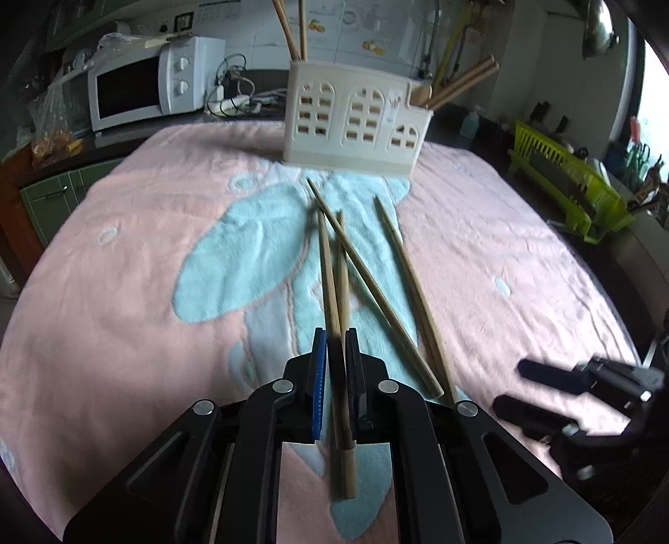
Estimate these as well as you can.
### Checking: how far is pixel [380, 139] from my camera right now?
about 30.5 centimeters

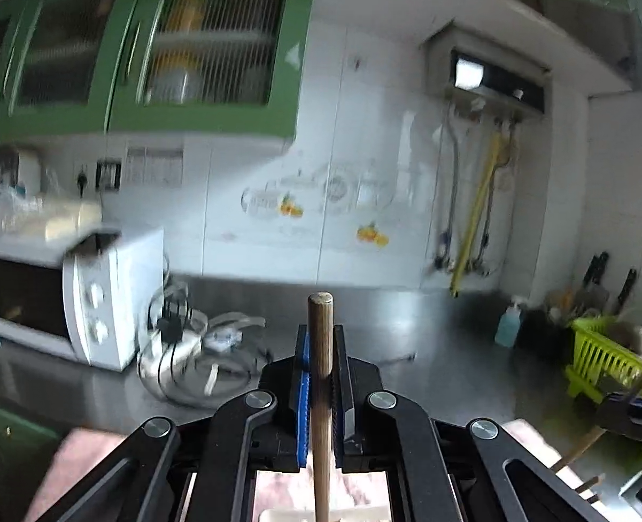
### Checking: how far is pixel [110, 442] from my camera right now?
about 36.3 centimeters

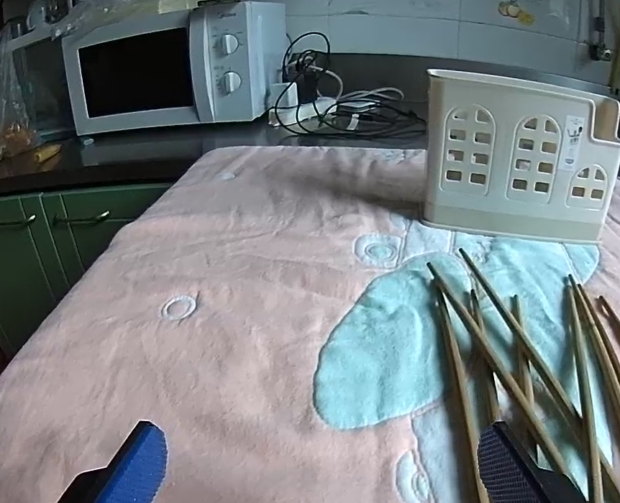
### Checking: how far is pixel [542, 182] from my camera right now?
about 36.5 centimeters

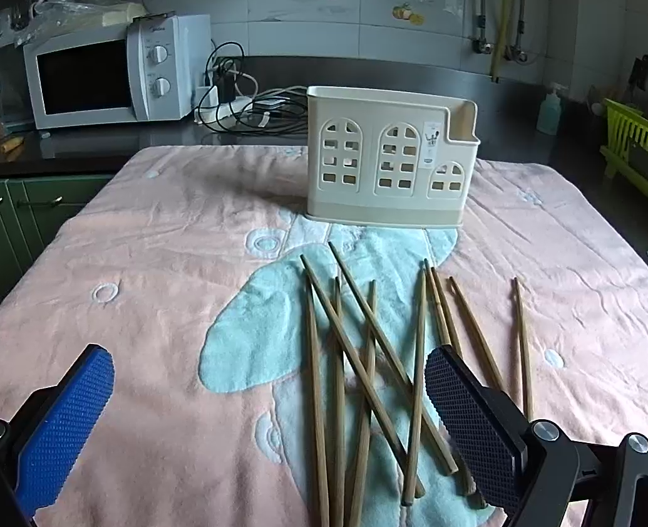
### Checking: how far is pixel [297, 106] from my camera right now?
about 92.9 centimeters

